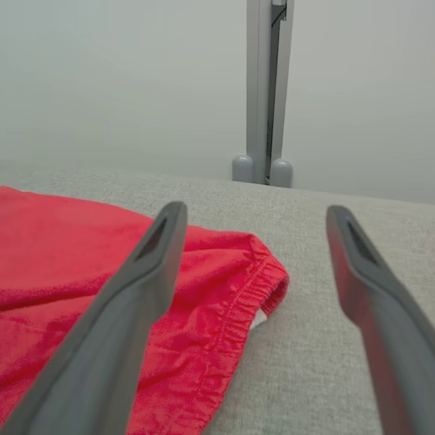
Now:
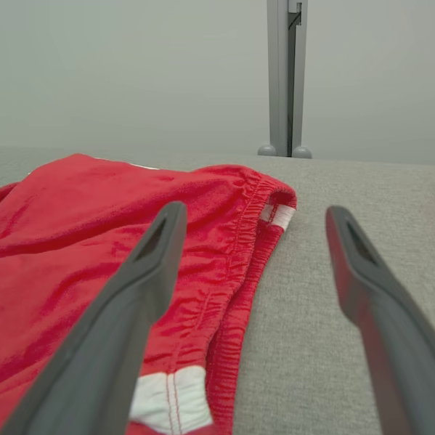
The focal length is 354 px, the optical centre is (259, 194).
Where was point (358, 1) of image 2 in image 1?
out of view
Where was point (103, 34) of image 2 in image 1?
[53, 17]
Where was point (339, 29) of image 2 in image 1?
[330, 27]
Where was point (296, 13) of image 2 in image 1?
[281, 6]
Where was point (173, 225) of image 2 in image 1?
on the gripper
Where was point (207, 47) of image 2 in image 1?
[175, 39]
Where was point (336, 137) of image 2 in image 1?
[321, 150]
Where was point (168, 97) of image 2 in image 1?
[130, 95]
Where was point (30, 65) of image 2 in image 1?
out of view
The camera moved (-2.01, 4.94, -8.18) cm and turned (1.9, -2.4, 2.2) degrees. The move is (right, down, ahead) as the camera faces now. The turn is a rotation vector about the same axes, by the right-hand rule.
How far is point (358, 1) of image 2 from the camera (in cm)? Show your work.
Match in image 1: out of view, so can't triangulate
Depth ≈ 54.1 cm
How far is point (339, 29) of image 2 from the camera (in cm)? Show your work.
Match in image 1: (330, 27)
Lens distortion: small
Corrected for the turn = (330, 27) rotated by (-1.9, 2.4, -2.2) degrees = (338, 37)
Shift in y = 37 - 29 = 8 px, too small to triangulate
Depth ≈ 56.7 cm
